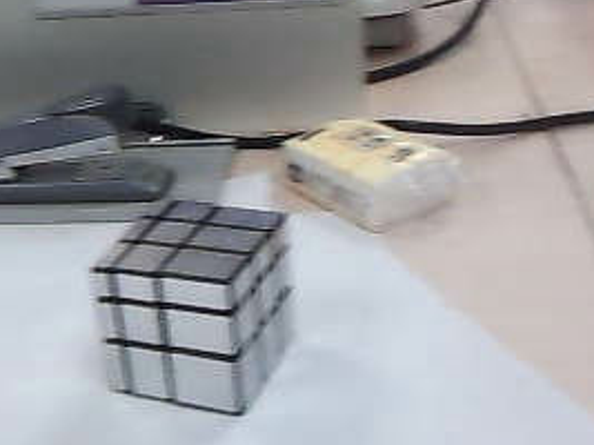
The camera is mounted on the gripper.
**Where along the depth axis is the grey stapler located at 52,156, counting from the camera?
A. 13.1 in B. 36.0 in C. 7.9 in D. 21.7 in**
D

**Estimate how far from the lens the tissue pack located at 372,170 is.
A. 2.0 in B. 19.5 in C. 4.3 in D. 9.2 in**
B

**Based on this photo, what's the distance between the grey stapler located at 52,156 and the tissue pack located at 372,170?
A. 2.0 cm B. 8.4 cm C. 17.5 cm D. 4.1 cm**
C

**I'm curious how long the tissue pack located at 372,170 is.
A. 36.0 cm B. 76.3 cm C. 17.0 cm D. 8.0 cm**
D

